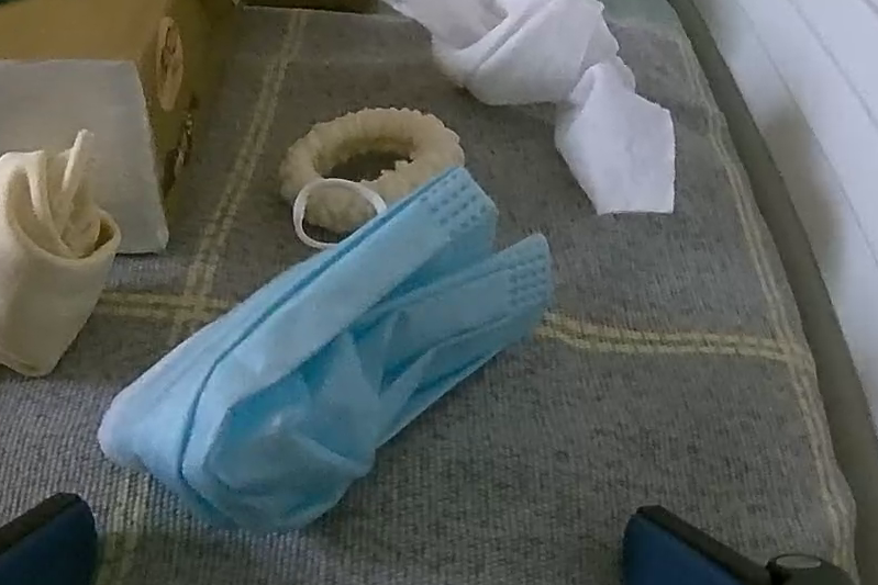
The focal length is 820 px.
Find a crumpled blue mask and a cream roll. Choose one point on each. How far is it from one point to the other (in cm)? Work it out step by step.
Crumpled blue mask: pixel (325, 359), depth ≈ 13.6 cm
Cream roll: pixel (40, 271), depth ≈ 15.4 cm
Gap across the image ≈ 6.1 cm
Depth gap = 15.4 − 13.6 = 1.8 cm
Distance = √(gap across the image² + depth gap²) = √(6.1² + 1.8²) = 6.4 cm
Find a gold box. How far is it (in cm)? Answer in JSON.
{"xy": [62, 52], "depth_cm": 16.2}
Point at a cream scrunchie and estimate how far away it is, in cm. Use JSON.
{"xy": [366, 139], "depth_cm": 21.9}
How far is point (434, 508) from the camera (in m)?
0.157
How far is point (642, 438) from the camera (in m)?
0.169
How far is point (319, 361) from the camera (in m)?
0.135
